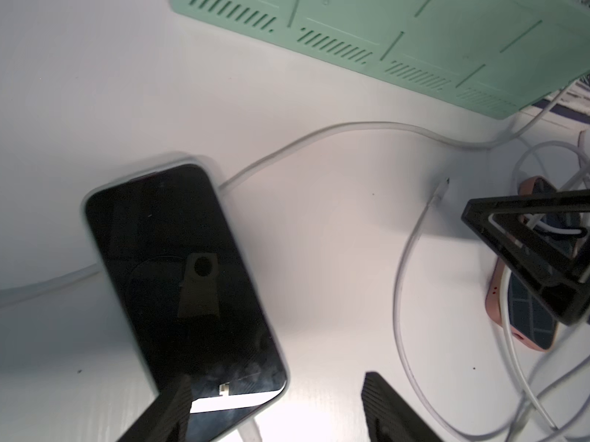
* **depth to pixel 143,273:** 5.0 inches
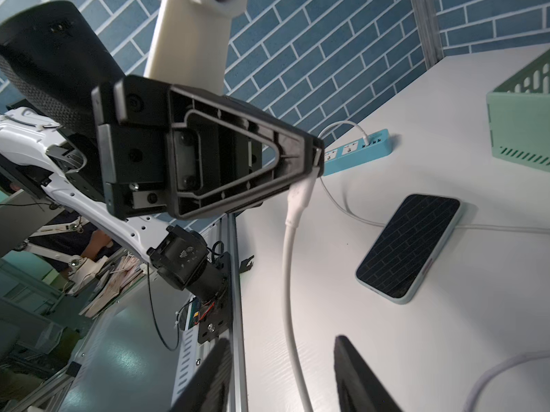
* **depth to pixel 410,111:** 21.4 inches
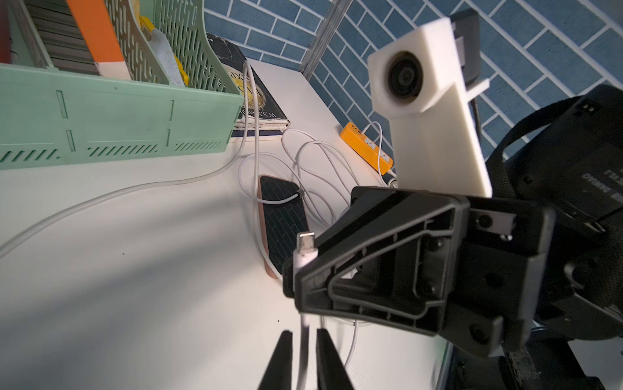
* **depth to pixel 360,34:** 23.1 inches
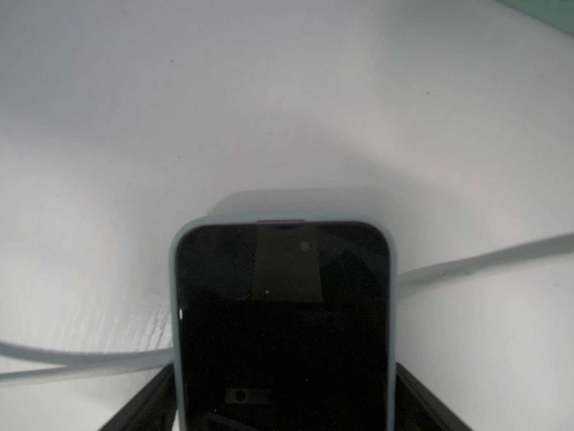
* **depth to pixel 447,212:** 3.6 inches
